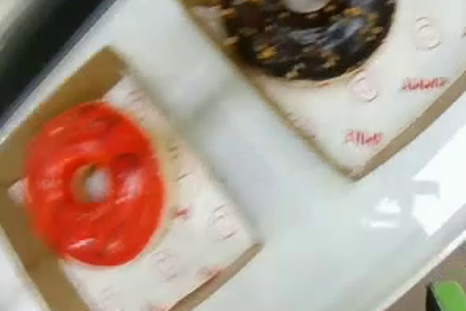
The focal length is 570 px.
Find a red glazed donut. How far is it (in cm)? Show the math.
Position in the image: (101, 228)
Endpoints: (96, 102), (96, 264)
Size in the image = 264 - 102 = 162 px
True size ≈ 9.0 cm
Distance from the camera = focal length × true size / size in the image = 570 × 9.0 / 162 = 31.7 cm
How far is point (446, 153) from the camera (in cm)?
28.0
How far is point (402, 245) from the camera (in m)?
0.28
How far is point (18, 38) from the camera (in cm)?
12.8
